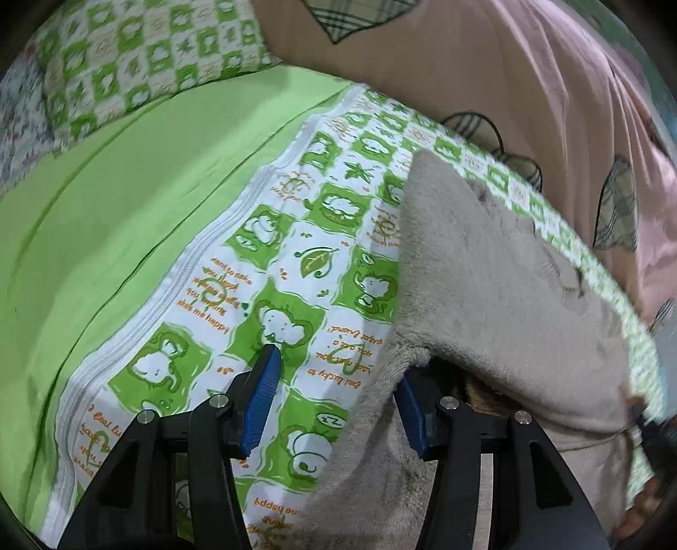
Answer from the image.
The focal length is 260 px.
(1) Need to know how much deeper the point at (228,89) is than the bare sheet located at (296,262).
(1) 38.5 cm
(2) 9.5 cm
(3) 77.7 cm
(4) 19.1 cm
Solution: (2)
(2) At what distance from the camera does the point at (258,429) appear?
(1) 7.6 cm
(2) 2.2 cm
(3) 14.2 cm
(4) 4.0 cm
Solution: (1)
(3) How much deeper does the point at (441,136) sit in the image than the point at (447,328)?
(1) 18.9 cm
(2) 13.2 cm
Solution: (1)
(4) So how far away from us is the point at (341,215) in this picture?
(1) 39.5 cm
(2) 185.1 cm
(3) 85.5 cm
(4) 18.2 cm
Solution: (4)
(5) Let me know the depth of the point at (358,484).
(1) 17.3 cm
(2) 4.7 cm
(3) 9.0 cm
(4) 33.0 cm
Solution: (3)
(6) Checking: how far is the point at (191,248) from my camera right now?
(1) 3.2 cm
(2) 13.5 cm
(3) 6.6 cm
(4) 1.6 cm
Solution: (2)
